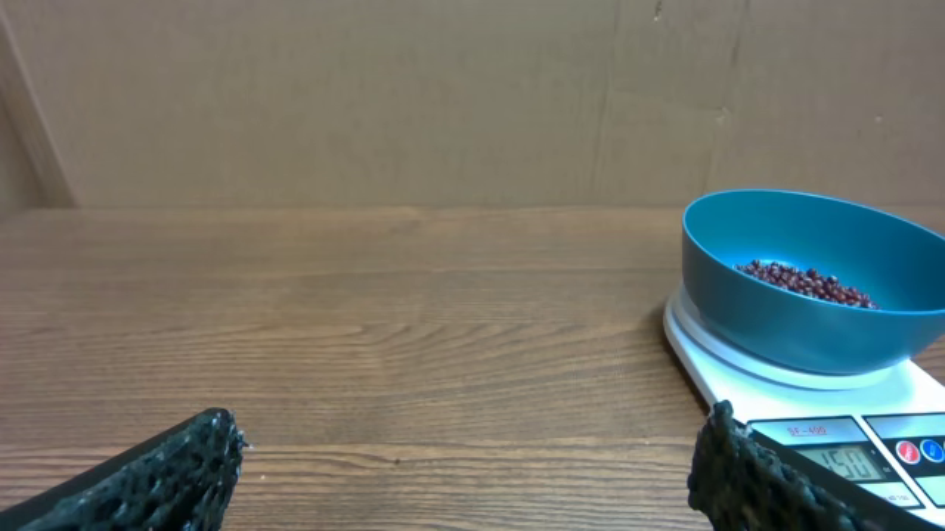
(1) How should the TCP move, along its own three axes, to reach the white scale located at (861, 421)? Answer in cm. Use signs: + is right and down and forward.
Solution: (+23.3, +13.6, +14.5)
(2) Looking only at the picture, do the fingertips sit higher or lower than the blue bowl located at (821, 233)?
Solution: lower
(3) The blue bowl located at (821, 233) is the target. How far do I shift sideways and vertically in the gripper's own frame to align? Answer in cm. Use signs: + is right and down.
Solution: (+27.4, +7.0)
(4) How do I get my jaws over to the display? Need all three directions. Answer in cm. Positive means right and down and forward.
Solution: (+21.0, +14.2, +12.1)
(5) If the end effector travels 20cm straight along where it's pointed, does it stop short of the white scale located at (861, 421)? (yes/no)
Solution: no
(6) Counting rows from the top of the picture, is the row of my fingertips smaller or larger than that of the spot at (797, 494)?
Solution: smaller
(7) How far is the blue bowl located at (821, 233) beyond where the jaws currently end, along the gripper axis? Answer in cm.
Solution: 27.9
